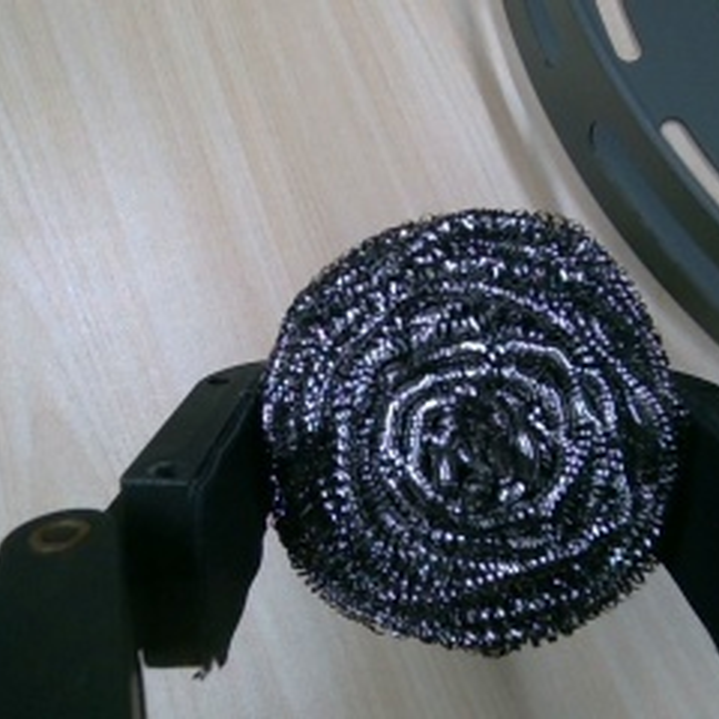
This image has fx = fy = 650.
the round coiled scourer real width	1.9 inches
